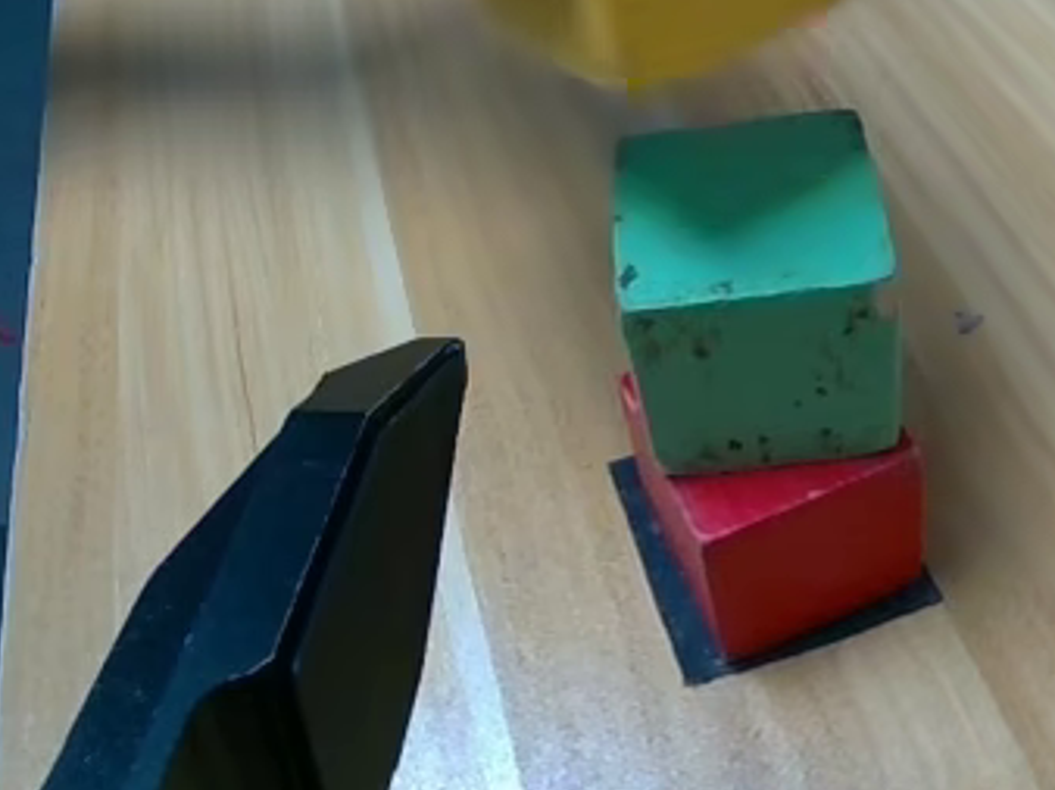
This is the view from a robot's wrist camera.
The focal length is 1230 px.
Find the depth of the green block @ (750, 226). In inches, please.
7.2 in.
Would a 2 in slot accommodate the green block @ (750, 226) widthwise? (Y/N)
Y.
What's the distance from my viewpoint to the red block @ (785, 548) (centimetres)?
20.2 cm.
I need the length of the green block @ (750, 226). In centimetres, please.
5.4 cm.
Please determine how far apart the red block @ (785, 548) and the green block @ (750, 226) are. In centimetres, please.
5.5 cm.
